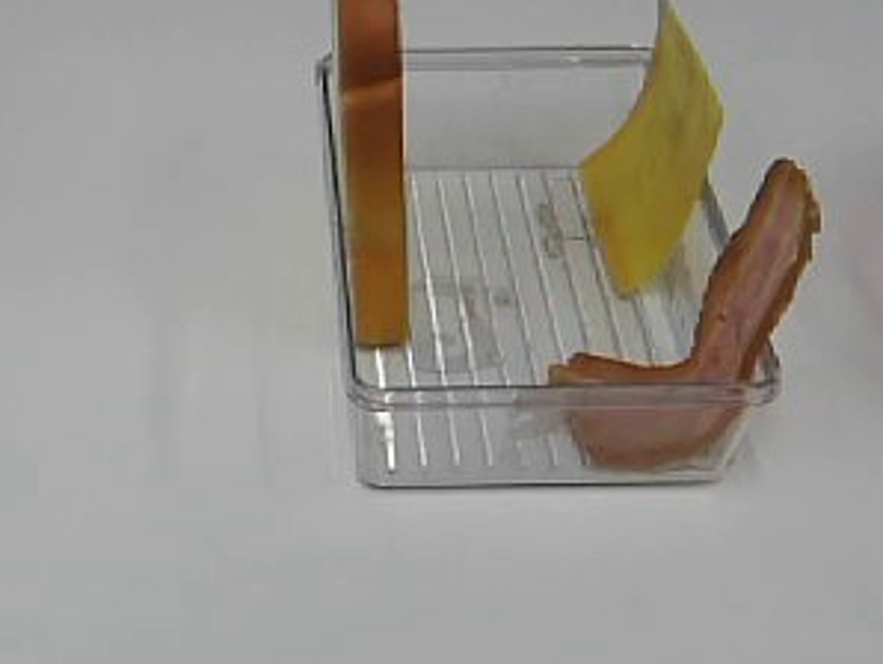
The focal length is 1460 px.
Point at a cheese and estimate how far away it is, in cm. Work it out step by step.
Position in the image: (662, 146)
Endpoints: (604, 266), (701, 53)
Span in the image = sqrt((701 - 604)^2 + (266 - 53)^2) = 234 px
Real span: about 8.6 cm
Depth = focal length * real span / span in the image = 1460 * 8.6 / 234 = 53.7 cm
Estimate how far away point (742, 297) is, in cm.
46.6
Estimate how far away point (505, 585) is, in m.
0.453
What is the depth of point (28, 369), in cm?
51.2
